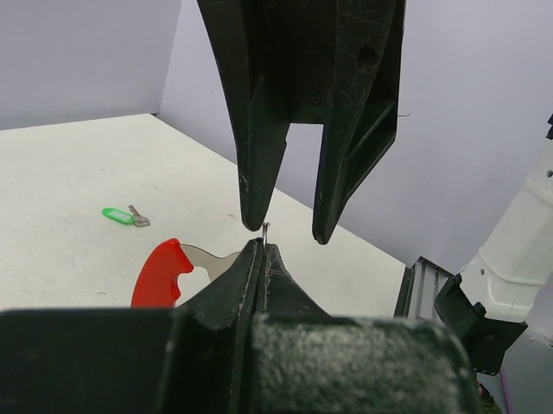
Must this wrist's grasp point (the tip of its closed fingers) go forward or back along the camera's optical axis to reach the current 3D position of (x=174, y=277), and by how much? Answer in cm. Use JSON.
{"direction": "forward", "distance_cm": 2.7}

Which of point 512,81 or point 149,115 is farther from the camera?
point 149,115

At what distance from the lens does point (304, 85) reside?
18.0 centimetres

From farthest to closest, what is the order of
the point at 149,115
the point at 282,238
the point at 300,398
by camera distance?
the point at 149,115 > the point at 282,238 > the point at 300,398

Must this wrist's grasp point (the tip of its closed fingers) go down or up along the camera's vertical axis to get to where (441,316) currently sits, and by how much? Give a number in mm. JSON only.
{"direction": "down", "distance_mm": 114}

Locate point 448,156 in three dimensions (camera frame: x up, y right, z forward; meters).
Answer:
(0.103, 0.329, 0.637)

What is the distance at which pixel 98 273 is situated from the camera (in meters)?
0.403

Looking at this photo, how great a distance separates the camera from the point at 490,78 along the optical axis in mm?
569

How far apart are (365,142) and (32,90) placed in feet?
2.145

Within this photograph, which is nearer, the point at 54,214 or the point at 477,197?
the point at 54,214

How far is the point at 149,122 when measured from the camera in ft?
2.636

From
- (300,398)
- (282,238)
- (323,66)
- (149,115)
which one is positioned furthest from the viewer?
(149,115)

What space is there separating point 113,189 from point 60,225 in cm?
11.9

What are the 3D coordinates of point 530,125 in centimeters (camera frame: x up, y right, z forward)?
(14.4, 43.1, 56.7)

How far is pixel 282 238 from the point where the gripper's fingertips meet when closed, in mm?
458

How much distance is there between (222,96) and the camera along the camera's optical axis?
804 millimetres

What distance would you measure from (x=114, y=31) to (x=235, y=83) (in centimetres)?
66.4

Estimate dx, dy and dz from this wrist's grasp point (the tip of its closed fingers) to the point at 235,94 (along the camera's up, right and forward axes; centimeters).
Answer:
(7.0, -1.3, 0.6)

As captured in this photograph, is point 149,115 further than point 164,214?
Yes

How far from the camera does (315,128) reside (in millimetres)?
726

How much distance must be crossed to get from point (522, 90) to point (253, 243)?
0.628 metres

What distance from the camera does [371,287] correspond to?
58.3 centimetres

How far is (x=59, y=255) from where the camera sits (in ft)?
1.324

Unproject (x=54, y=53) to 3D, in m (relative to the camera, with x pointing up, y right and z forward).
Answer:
(0.278, -0.386, 0.590)

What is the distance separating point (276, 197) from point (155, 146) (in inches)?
10.93

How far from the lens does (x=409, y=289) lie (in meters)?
0.634

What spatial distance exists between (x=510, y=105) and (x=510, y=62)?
0.226ft
